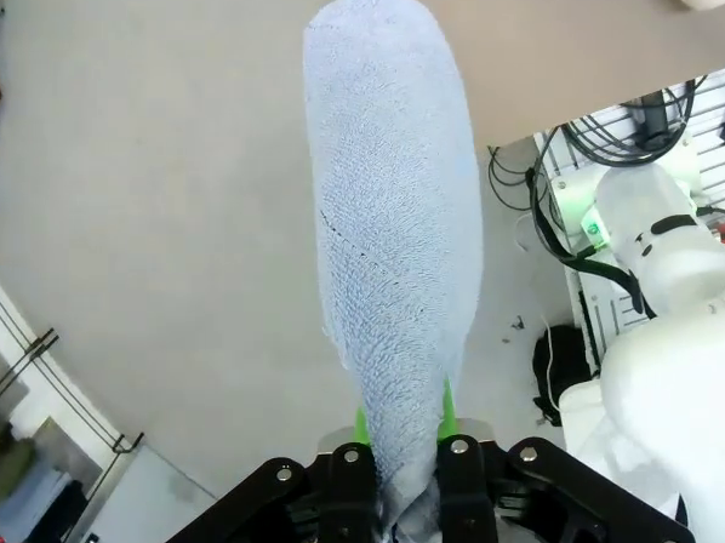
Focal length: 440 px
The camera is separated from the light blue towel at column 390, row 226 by 142 mm.
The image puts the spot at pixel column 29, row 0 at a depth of 1256 mm.
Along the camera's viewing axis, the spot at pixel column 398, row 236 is 141 mm out.
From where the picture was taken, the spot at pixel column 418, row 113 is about 159 mm away.
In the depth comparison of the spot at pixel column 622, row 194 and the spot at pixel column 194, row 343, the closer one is the spot at pixel column 622, row 194.
